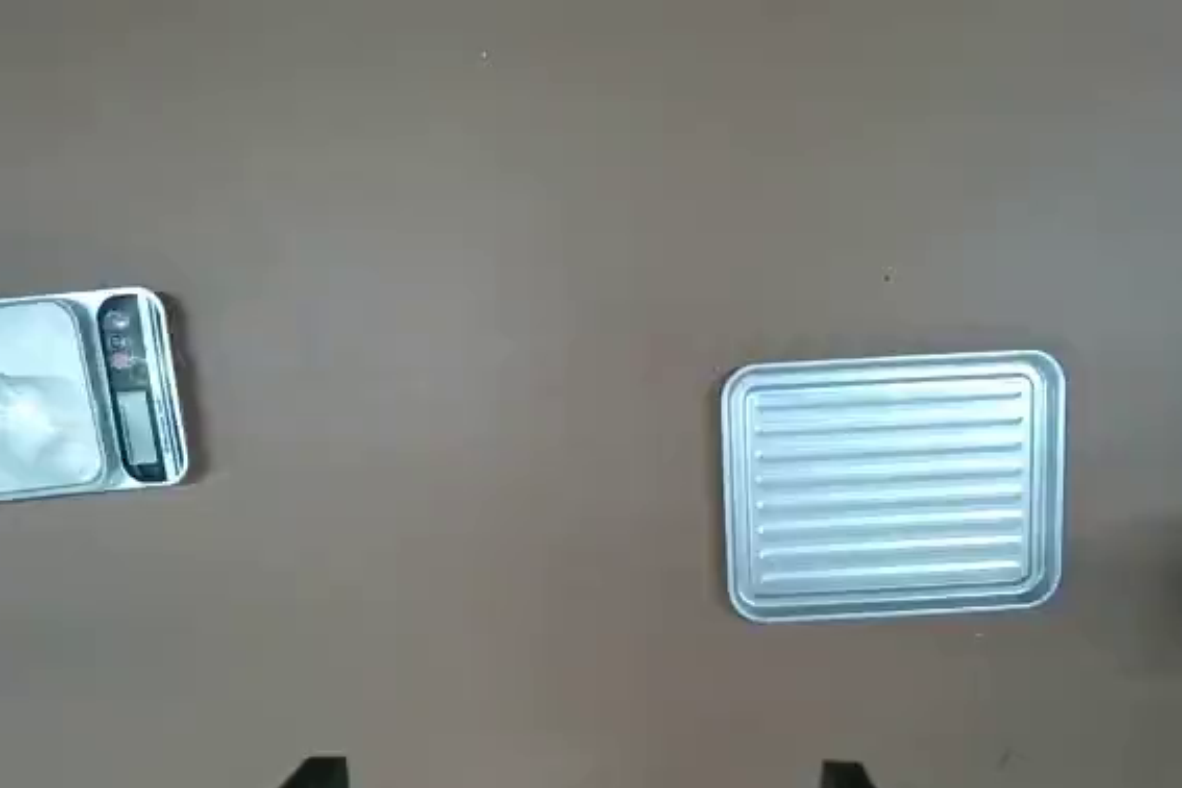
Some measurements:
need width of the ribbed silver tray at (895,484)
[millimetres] The breadth of the ribbed silver tray at (895,484) is about 257 millimeters.
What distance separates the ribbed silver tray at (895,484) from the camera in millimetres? The ribbed silver tray at (895,484) sits 623 millimeters from the camera.
